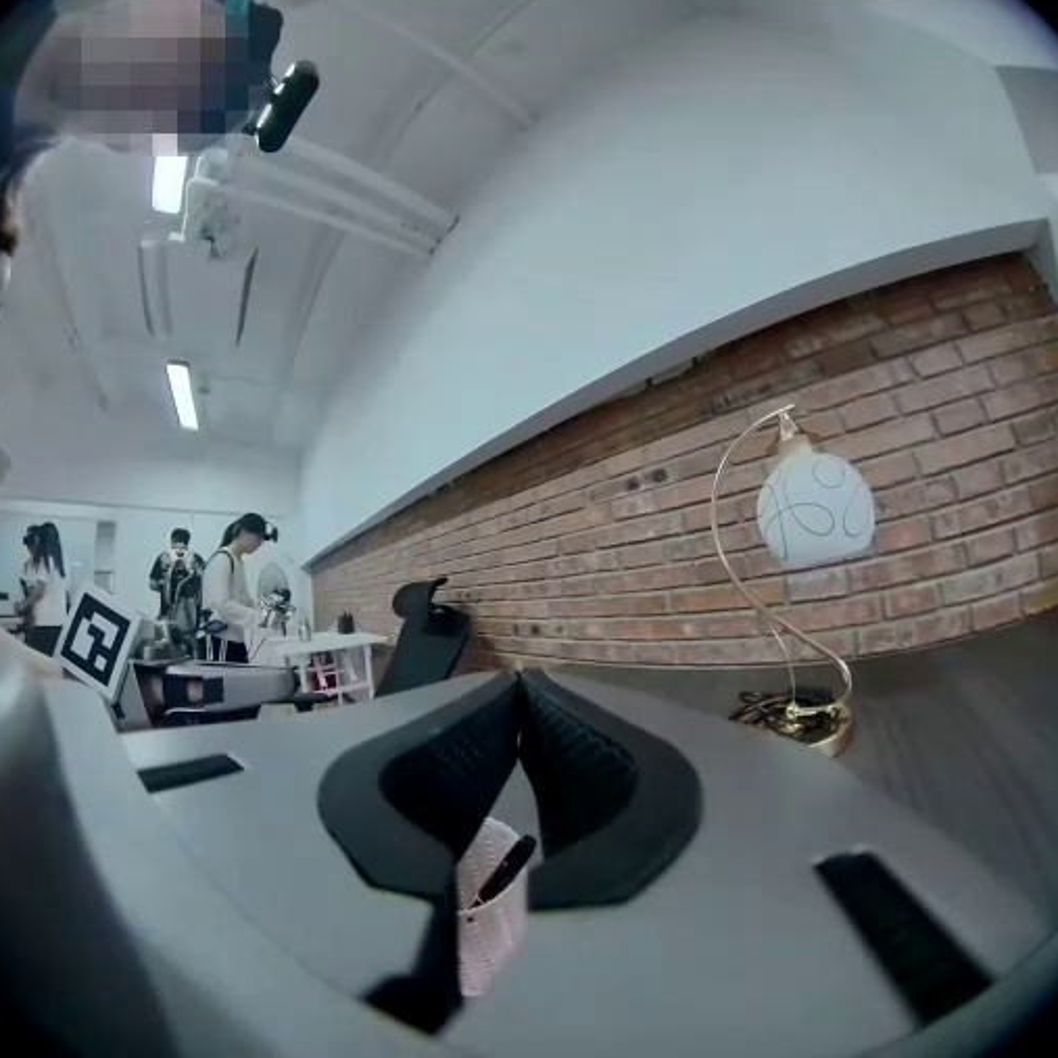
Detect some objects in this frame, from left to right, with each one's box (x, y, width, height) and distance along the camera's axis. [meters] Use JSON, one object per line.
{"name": "white desk", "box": [255, 632, 133, 67], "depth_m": 1.557}
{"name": "black office chair", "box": [292, 578, 180, 134], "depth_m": 1.067}

